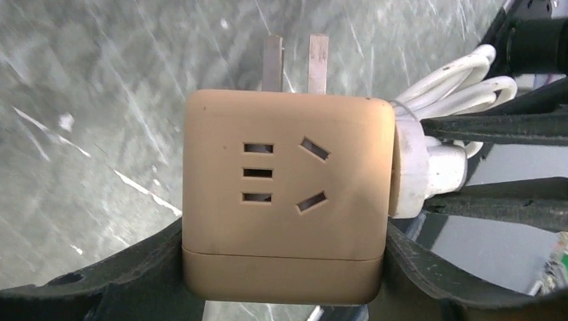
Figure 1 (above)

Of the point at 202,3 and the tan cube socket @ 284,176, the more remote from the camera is the point at 202,3.
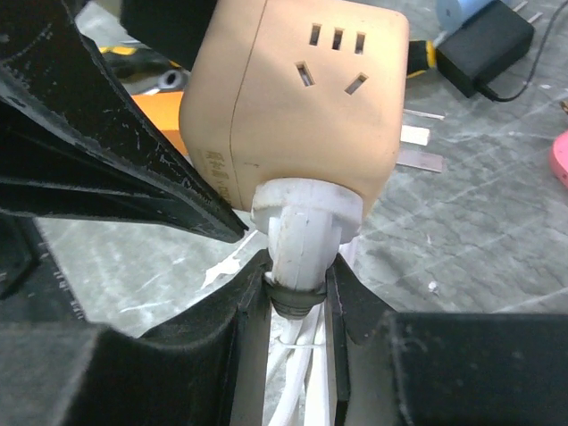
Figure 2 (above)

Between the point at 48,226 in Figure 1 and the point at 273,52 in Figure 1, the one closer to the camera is the point at 273,52 in Figure 1.
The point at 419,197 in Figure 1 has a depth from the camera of 0.106 metres.
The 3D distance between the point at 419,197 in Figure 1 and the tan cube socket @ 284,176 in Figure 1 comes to 0.043 metres.
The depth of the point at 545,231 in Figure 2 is 0.214 metres.
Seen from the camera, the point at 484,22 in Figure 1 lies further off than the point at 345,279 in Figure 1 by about 0.310 metres.
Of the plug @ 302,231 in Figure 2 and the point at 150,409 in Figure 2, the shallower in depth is the point at 150,409 in Figure 2.
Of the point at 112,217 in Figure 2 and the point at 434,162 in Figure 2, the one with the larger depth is the point at 434,162 in Figure 2.
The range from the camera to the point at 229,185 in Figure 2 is 0.121 metres.
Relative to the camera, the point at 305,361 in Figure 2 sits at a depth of 0.142 metres.
